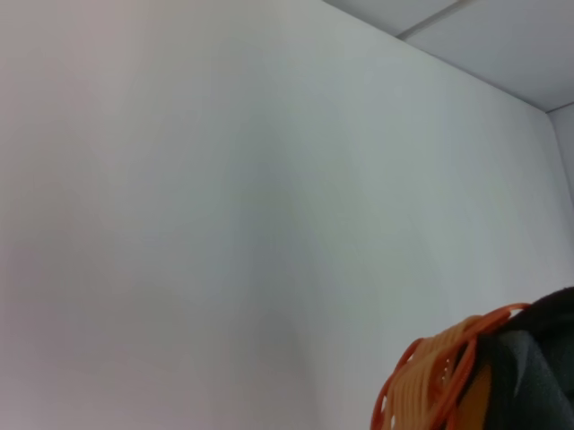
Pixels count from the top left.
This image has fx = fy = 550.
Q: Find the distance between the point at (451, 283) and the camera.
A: That's 47 centimeters.
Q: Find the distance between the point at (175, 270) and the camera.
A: That's 28 centimeters.
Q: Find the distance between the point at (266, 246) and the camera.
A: That's 33 centimeters.
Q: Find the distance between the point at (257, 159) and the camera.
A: That's 33 centimeters.
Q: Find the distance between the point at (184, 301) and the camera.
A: That's 28 centimeters.
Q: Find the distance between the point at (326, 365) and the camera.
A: That's 34 centimeters.
